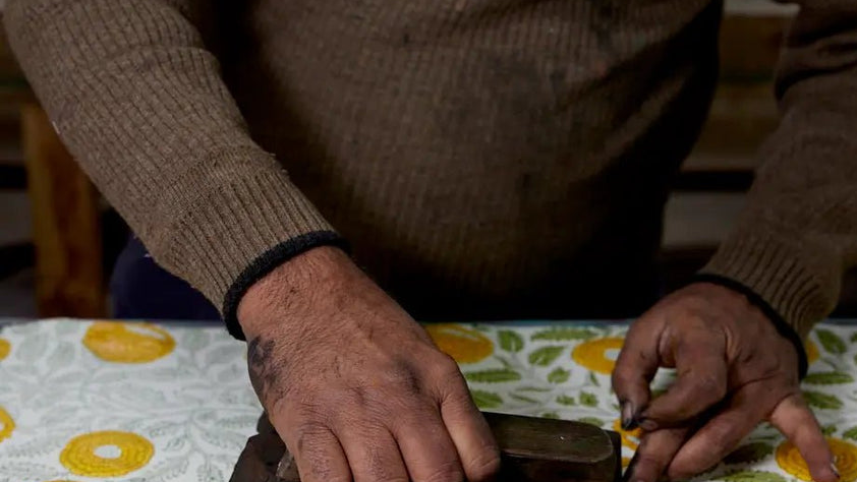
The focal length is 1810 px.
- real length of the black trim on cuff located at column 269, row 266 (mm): 73
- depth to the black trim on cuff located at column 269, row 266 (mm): 965
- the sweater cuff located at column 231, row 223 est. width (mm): 89
